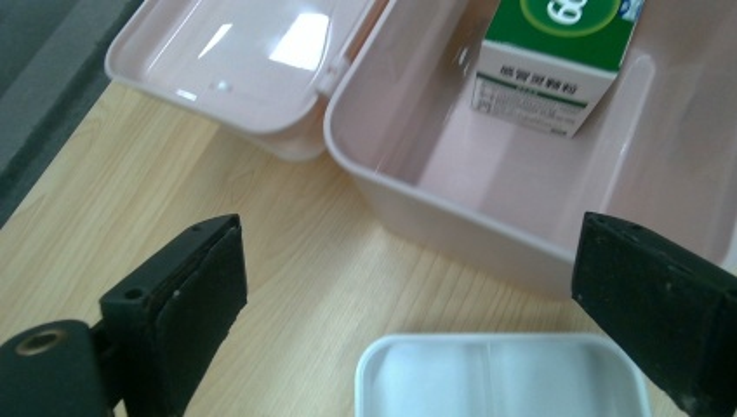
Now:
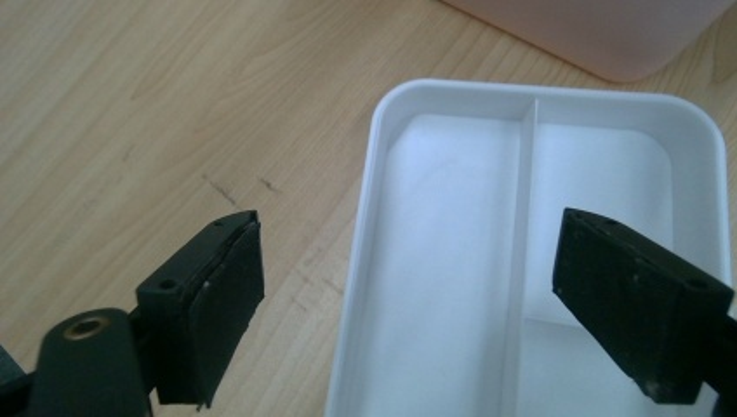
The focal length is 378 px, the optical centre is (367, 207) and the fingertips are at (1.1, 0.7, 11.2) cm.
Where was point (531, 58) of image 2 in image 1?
[479, 279]
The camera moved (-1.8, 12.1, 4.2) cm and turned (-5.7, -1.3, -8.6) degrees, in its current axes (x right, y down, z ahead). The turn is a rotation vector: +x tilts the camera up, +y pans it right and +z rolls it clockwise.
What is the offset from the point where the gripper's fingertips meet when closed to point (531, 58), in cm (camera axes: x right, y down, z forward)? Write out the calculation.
In image 1: (479, 279)
Lens distortion: small
Without the rotation = (479, 279) rotated by (5.7, 1.3, 8.6) degrees = (477, 257)
Parallax in y = 257 - 58 = 199 px
Pixels from centre = 257 - 207 = 50 px
Depth = (focal length * move down - pixels from centre * move ahead) / parallax = (378 * 12.1 - 50 * 4.2) / 199 = (4573.8 - 210) / 199 = 4363.8 / 199 = 21.9 cm
Right of the camera: about 9.6 cm
Down from the camera: about -8.8 cm
Offset = (right, down, depth) - fingertips = (9.6, -8.8, 21.9) - (1.1, 0.7, 11.2) = (8.5, -9.5, 10.7) cm
Between the fingers? no
